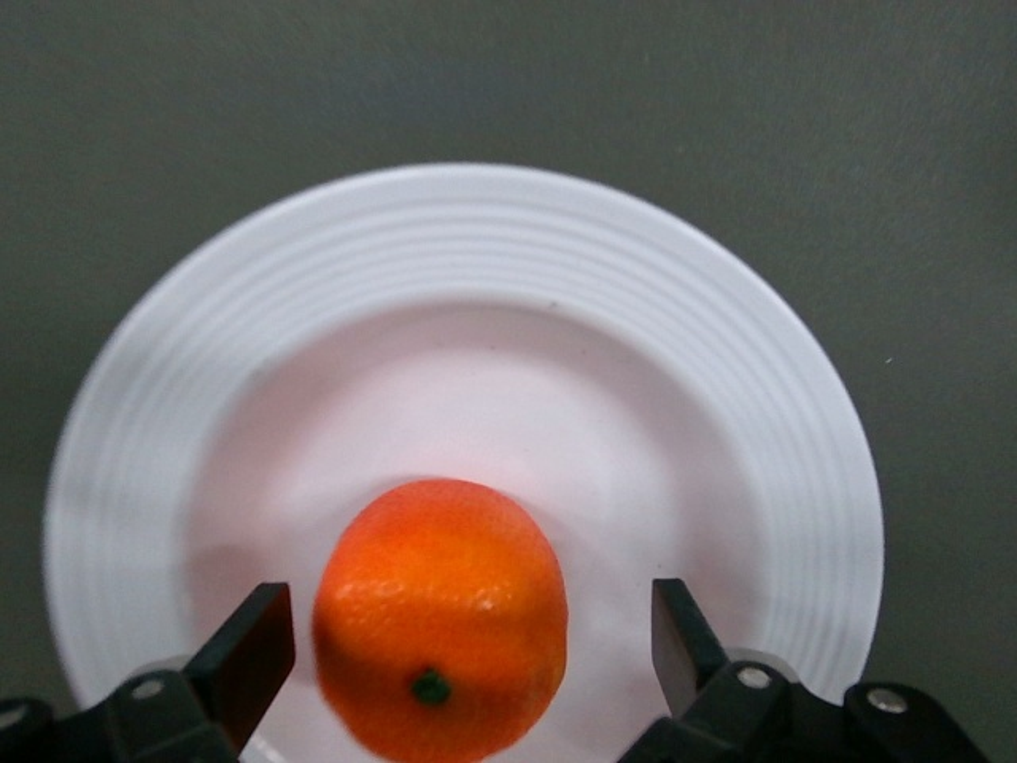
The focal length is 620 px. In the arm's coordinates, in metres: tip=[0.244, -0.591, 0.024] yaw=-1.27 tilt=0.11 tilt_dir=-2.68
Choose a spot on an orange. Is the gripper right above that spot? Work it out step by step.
Orange: pixel (442, 612)
Where the gripper would land: (474, 621)
Offset right in the image ≈ -0.005 m
Offset up in the image ≈ 0.018 m
Image right, in the arm's axes = (cos(yaw), sin(yaw)) = (cos(-1.27), sin(-1.27)) = (0.296, -0.955)
Image up, in the arm's axes = (-sin(yaw), cos(yaw)) = (0.955, 0.296)
Move = offset right × image right + offset up × image up = -0.005 × (0.296, -0.955) + 0.018 × (0.955, 0.296) = (0.016, 0.010) m
Target = tip + move = (0.244, -0.591) + (0.016, 0.010) = (0.260, -0.581) m
Length of the move = √(0.016² + 0.010²) = 0.019 m
Lined up (within 0.02 m)? 0.019 < 0.02, so yes
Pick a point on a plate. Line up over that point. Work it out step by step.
Plate: pixel (477, 223)
Where the gripper would land: (474, 621)
Offset right in the image ≈ 0.004 m
Offset up in the image ≈ 0.104 m
Image right, in the arm's axes = (cos(yaw), sin(yaw)) = (cos(-1.27), sin(-1.27)) = (0.296, -0.955)
Image up, in the arm's axes = (-sin(yaw), cos(yaw)) = (0.955, 0.296)
Move = offset right × image right + offset up × image up = 0.004 × (0.296, -0.955) + 0.104 × (0.955, 0.296) = (0.101, 0.027) m
Target = tip + move = (0.244, -0.591) + (0.101, 0.027) = (0.345, -0.564) m
Length of the move = √(0.101² + 0.027²) = 0.105 m
Lined up before moving (within 0.02 m)? 0.105 ≥ 0.02, so no
